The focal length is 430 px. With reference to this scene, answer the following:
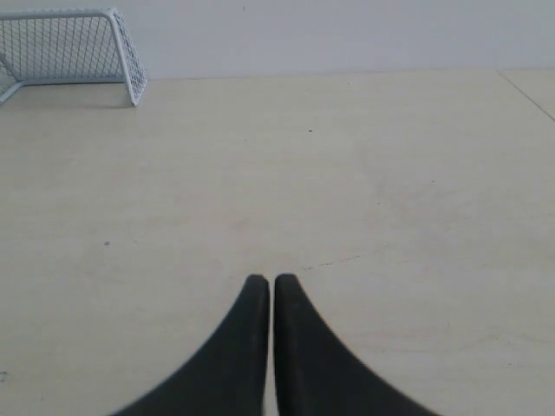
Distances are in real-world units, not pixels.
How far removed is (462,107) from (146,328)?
1.554 ft

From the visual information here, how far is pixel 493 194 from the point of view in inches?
16.59

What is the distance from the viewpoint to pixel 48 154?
19.65 inches

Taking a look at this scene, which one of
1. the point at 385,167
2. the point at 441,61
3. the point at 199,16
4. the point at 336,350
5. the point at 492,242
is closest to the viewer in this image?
the point at 336,350

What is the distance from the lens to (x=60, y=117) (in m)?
0.57

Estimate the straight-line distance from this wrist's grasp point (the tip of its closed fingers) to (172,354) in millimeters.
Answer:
204

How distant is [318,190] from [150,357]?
222mm

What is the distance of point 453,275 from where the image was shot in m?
0.34

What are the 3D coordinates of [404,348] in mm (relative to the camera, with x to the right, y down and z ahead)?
(88, 108, 293)

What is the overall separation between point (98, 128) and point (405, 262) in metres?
0.41

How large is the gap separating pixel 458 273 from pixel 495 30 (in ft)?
1.47

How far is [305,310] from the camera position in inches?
3.71

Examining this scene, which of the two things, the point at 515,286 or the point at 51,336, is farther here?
the point at 515,286

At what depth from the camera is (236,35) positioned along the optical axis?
0.63 metres

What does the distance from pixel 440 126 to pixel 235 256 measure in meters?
0.32

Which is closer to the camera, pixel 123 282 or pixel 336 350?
pixel 336 350

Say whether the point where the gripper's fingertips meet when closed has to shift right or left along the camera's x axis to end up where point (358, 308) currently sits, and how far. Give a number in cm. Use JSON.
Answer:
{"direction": "right", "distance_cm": 6.2}

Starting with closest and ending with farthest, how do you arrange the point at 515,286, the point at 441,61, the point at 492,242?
the point at 515,286
the point at 492,242
the point at 441,61

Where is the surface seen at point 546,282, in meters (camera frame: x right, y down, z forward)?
(0.210, 0.072, 0.335)

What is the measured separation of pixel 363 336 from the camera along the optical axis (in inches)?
11.84

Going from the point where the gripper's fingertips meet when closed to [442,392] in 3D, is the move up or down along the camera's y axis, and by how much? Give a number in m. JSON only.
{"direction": "down", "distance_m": 0.094}

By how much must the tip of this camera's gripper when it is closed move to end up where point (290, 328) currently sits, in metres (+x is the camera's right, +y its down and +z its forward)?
(0.004, -0.004, -0.033)

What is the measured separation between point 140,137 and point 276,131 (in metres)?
0.17

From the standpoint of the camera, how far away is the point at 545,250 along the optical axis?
361 millimetres

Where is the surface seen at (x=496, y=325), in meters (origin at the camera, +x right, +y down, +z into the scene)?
(0.156, 0.096, 0.305)

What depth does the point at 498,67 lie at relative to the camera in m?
0.66

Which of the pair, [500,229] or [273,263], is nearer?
[273,263]
